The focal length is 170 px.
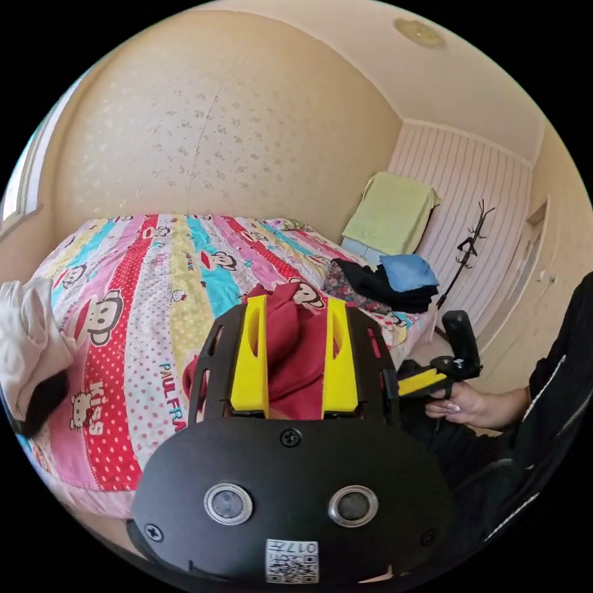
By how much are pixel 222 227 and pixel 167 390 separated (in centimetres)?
125.3

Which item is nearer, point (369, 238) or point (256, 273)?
point (256, 273)

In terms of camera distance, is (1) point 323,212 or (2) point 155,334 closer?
(2) point 155,334

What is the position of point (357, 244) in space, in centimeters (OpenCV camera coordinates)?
(85.2, -83.8, 233.3)

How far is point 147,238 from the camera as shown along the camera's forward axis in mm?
693

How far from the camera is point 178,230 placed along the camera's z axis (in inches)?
34.53

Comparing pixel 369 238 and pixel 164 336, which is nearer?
pixel 164 336

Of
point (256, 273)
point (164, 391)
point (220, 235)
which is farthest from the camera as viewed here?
point (220, 235)

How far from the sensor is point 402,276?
0.795 metres

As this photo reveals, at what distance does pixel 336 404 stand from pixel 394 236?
243.1 centimetres

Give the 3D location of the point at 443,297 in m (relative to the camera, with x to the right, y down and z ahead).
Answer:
(1.966, -0.076, 1.888)

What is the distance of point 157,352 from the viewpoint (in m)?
0.285

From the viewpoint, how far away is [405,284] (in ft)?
2.494

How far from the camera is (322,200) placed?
1.919 metres

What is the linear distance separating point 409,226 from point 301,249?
5.278 ft

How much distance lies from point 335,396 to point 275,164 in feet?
6.285

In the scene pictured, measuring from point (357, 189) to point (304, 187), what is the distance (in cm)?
93.6

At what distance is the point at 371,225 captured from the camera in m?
2.145

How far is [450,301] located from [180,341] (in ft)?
9.940

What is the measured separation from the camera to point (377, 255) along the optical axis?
2149 millimetres

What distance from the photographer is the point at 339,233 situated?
7.951 ft

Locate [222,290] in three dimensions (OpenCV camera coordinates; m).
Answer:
(-0.255, -0.042, 0.551)

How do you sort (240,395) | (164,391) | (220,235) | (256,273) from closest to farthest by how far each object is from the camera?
(240,395) → (164,391) → (256,273) → (220,235)
